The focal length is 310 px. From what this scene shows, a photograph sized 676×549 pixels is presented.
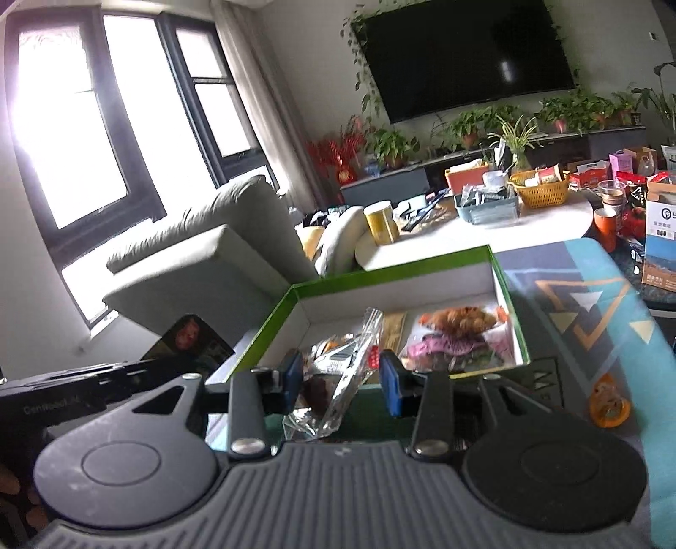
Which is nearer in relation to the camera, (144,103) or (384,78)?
(144,103)

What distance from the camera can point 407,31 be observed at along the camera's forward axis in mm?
1779

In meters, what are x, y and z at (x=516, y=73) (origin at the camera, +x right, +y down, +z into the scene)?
(1.333, -1.571, 1.714)

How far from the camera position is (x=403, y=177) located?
221.4 centimetres

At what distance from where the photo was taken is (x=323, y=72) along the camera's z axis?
2143mm

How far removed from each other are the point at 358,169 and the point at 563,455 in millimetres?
2556

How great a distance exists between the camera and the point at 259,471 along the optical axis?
1.82 inches

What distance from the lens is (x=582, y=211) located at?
65.5cm

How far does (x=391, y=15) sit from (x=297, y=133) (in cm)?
126.0

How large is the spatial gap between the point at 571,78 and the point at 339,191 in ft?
7.219

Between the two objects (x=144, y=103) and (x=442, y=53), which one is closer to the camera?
(x=144, y=103)

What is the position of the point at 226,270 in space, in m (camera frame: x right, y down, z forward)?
(-0.212, -0.019, 0.554)

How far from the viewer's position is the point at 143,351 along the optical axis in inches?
43.32

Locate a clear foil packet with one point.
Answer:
(342, 380)

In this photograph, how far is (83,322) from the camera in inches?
34.44

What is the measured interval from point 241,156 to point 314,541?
2347 mm

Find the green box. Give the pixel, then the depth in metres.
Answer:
[380,281], 0.406 metres

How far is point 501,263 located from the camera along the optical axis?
42.4 centimetres

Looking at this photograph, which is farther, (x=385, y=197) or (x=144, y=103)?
(x=385, y=197)
